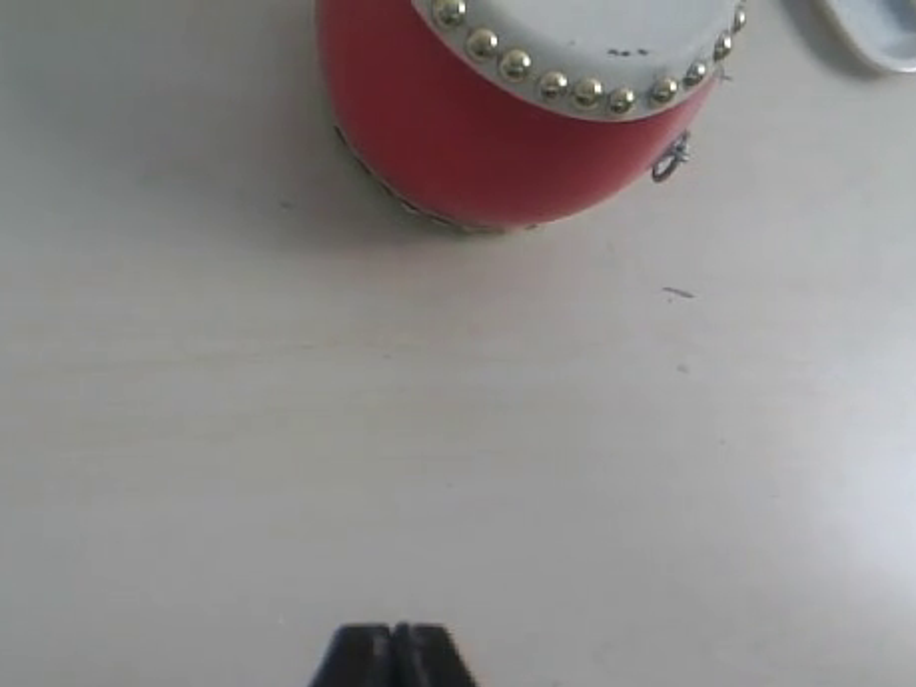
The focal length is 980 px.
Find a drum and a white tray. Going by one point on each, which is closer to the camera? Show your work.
Drum: at (503, 114), depth: about 29.6 cm
White tray: at (885, 30), depth: about 45.9 cm
Depths: 29.6 < 45.9
Closer: drum
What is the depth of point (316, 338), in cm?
35.2
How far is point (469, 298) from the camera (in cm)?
37.3
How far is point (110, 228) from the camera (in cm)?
33.9
